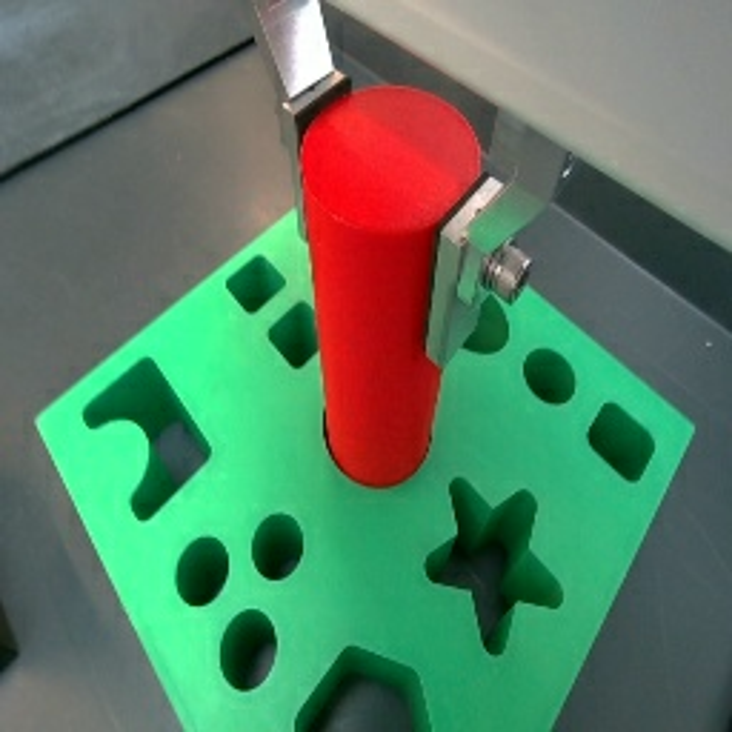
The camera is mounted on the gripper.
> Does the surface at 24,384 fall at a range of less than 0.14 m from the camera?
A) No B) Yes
A
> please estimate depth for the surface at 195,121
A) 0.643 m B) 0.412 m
B
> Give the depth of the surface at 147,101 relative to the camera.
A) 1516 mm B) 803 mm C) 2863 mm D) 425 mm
D
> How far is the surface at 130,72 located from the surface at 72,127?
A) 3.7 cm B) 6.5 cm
B
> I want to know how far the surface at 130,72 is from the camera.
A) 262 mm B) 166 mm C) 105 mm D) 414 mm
D
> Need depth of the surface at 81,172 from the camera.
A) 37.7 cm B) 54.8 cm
A
